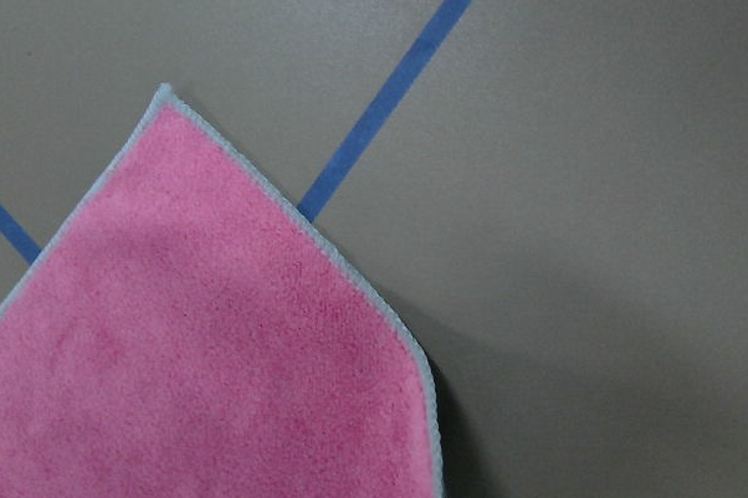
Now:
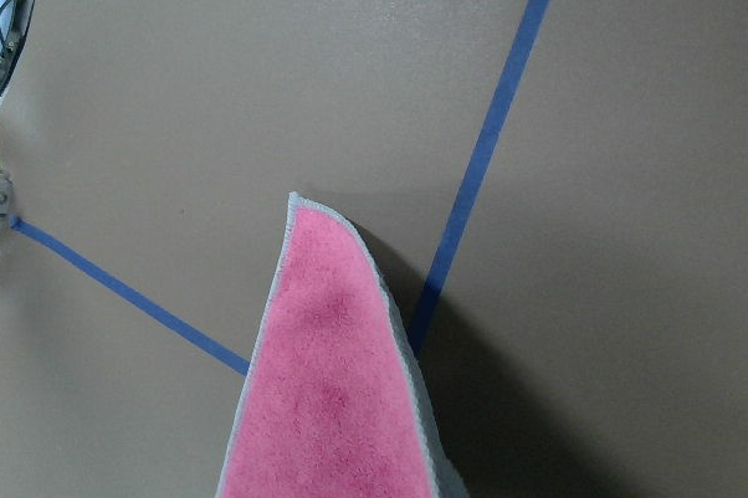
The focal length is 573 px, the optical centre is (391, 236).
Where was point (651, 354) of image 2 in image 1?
[538, 357]
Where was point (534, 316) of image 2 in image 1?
[412, 278]
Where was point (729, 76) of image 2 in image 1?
[721, 44]
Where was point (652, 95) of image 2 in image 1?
[626, 44]
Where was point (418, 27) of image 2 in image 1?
out of view
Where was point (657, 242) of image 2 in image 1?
[583, 222]
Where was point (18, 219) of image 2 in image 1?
out of view
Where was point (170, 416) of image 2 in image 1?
out of view
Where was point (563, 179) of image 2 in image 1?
[494, 120]
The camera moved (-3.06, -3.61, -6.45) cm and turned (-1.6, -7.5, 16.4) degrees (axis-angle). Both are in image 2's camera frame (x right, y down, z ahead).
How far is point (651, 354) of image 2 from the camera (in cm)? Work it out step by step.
Match in image 1: (538, 357)
Lens distortion: small
With the camera's turn undone = (538, 357) rotated by (1.6, 7.5, -16.4) degrees = (647, 287)
Disparity in y = 287 - 354 = -67 px
Pixels from centre = 287 - 236 = 51 px
Depth = (focal length · move down - pixels from centre · move ahead) / disparity = (573 · (-3.61) - 51 · (-6.45)) / (-67) = (-2068.53 - (-328.95)) / (-67) = -1739.58 / (-67) = 26.0 cm
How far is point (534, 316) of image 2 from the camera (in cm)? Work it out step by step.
Match in image 1: (412, 278)
Lens distortion: small
With the camera's turn undone = (412, 278) rotated by (1.6, 7.5, -16.4) degrees = (496, 244)
Disparity in y = 244 - 316 = -72 px
Pixels from centre = 244 - 236 = 8 px
Depth = (focal length · move down - pixels from centre · move ahead) / disparity = (573 · (-3.61) - 8 · (-6.45)) / (-72) = (-2068.53 - (-51.6)) / (-72) = -2016.93 / (-72) = 28.0 cm
